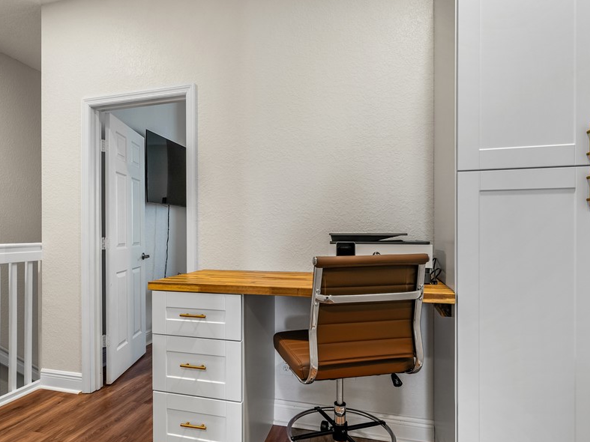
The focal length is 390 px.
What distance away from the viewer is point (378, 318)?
156cm

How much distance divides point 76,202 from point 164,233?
1375mm

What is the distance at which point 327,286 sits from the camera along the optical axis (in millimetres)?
1450

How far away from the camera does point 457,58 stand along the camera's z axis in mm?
1685

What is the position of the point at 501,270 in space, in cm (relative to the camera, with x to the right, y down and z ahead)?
(79, 19, 161)

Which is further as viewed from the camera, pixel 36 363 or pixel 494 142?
pixel 36 363

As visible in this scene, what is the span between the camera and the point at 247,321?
1796 mm

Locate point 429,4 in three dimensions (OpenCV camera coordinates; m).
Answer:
(0.71, -1.15, 2.23)

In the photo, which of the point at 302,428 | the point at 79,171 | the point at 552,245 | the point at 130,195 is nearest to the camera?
the point at 552,245

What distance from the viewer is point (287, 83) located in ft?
7.73

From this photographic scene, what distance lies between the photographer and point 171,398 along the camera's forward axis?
1779 millimetres

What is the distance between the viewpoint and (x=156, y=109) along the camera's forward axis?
3867 mm

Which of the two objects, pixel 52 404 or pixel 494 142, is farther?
pixel 52 404

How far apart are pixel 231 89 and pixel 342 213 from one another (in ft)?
3.37

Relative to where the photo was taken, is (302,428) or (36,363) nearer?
(302,428)

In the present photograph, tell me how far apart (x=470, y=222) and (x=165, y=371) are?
148cm

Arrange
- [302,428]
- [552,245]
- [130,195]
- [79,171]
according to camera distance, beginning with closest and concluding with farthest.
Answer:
[552,245] → [302,428] → [79,171] → [130,195]

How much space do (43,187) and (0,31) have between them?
1531mm

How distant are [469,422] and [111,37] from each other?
9.90ft

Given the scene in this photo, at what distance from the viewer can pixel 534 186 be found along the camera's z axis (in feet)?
5.25

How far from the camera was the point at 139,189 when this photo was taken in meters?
3.39

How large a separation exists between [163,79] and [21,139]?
2143 millimetres

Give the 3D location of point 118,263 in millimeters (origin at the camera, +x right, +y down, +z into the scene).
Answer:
(-1369, 329, 2928)
